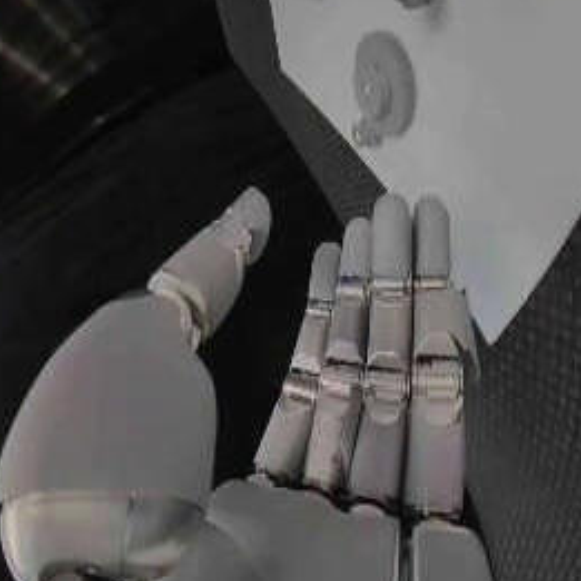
sensor-to-pixel column 477, row 415 distance	220 millimetres
pixel column 504, row 437 observed depth	189 millimetres
pixel column 439, row 65 distance from viewpoint	146 millimetres
distance between pixel column 439, row 65 and pixel column 477, row 415	204 millimetres
pixel column 417, row 23 to pixel column 410, row 188 straight line	98 millimetres
distance from pixel column 504, row 437 to pixel column 499, row 332	70 millimetres
camera-nearest of pixel column 388, row 170 and pixel column 499, row 332	Pixel column 499, row 332
sensor-to-pixel column 417, row 23 distance	145 millimetres
